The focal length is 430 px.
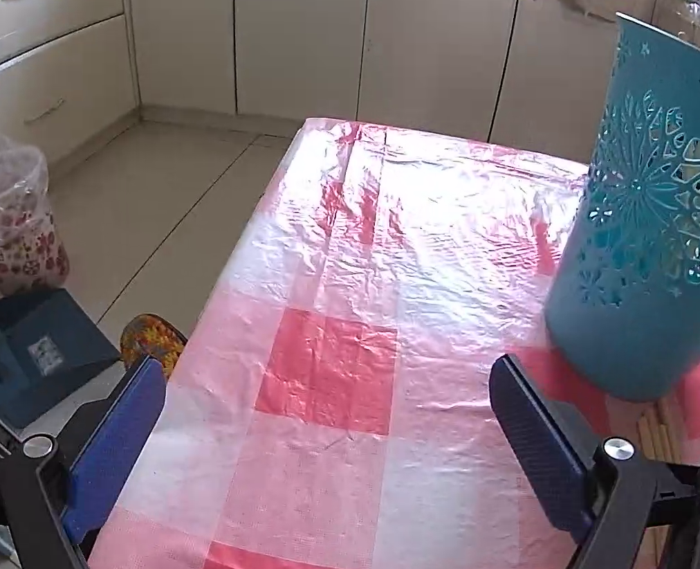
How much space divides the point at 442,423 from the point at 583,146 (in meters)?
1.122

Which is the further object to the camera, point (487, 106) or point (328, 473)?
point (487, 106)

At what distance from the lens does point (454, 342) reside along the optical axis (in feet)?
0.660

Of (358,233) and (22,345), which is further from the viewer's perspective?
(22,345)

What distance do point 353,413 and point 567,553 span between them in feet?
0.357

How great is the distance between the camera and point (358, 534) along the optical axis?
0.133 meters

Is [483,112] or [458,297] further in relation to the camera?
[483,112]

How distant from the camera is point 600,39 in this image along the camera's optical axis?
794mm

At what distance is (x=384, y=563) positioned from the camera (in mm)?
125

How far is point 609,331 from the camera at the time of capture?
6.59 inches

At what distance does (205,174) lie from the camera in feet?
3.495

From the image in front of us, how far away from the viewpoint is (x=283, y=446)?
0.154 meters

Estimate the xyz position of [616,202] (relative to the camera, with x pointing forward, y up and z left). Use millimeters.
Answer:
(146, 30, -108)

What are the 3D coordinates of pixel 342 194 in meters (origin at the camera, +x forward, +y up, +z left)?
(0.272, 0.058, 0.005)

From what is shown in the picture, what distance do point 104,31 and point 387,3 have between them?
2.671ft

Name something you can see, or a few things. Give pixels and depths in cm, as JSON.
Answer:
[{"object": "lined waste bin", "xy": [9, 213], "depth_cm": 54.9}, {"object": "teal cut-out basket", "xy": [687, 234], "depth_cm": 11.8}, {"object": "dark blue box", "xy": [45, 345], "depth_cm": 61.8}, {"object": "red-and-white checked tablecloth", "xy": [328, 483], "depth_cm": 14.6}]

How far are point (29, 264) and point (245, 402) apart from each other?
73.2cm

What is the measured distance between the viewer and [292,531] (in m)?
0.130
